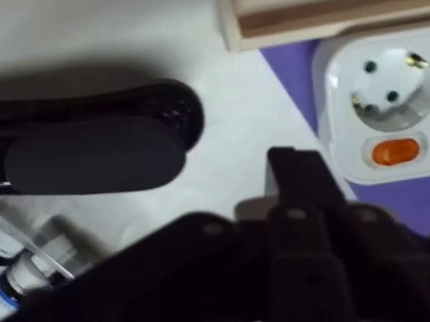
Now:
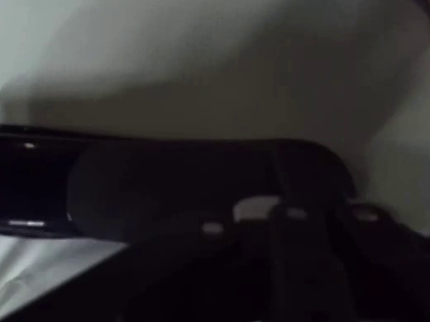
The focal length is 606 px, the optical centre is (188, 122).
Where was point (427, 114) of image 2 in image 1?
[209, 59]
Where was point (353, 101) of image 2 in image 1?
[163, 44]
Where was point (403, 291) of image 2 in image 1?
on the gripper
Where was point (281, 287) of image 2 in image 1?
on the gripper
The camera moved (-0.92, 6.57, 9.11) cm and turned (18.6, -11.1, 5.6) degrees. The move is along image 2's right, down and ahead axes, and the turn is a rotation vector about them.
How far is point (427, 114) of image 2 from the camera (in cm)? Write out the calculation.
Same point in image 1: (209, 59)
Lens distortion: small
Without the rotation = (209, 59) rotated by (-18.6, 11.1, -5.6) degrees = (335, 252)
Parallax in y = 252 - 114 = 138 px
Pixels from centre = 252 - 122 = 130 px
Depth = (focal length * move down - pixels from centre * move ahead) / parallax = (606 * 6.57 - 130 * 9.11) / 138 = (3981.42 - 1184.3) / 138 = 2797.12 / 138 = 20.3 cm
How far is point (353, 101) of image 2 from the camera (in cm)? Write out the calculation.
Same point in image 1: (163, 44)
Lens distortion: small
Without the rotation = (163, 44) rotated by (-18.6, 11.1, -5.6) degrees = (285, 240)
Parallax in y = 240 - 101 = 139 px
Pixels from centre = 240 - 122 = 118 px
Depth = (focal length * move down - pixels from centre * move ahead) / parallax = (606 * 6.57 - 118 * 9.11) / 139 = (3981.42 - 1074.98) / 139 = 2906.44 / 139 = 20.9 cm
